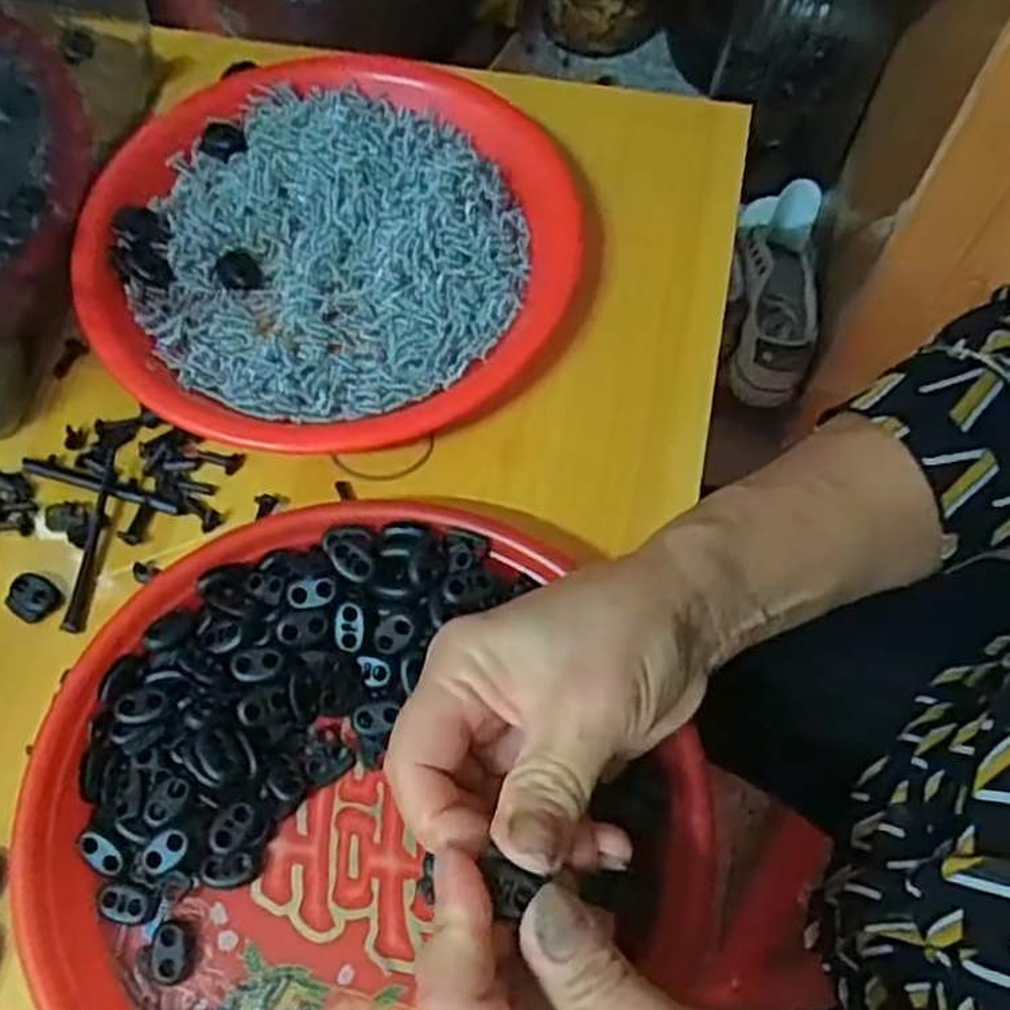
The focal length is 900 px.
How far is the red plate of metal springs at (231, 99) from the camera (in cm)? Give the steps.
Endpoints: (71, 250), (590, 250)
Physical span ≈ 24.1 cm
Span in the image = 590 − 71 = 519 px
Depth = focal length × physical span ÷ span in the image = 900 × 24.1 ÷ 519 = 41.8 cm
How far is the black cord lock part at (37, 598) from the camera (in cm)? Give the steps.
Endpoints: (11, 581), (54, 613)
Physical span ≈ 2.2 cm
Span in the image = √((54 − 11)² + (613 − 581)²) = 54 px
Depth = focal length × physical span ÷ span in the image = 900 × 2.2 ÷ 54 = 36.7 cm
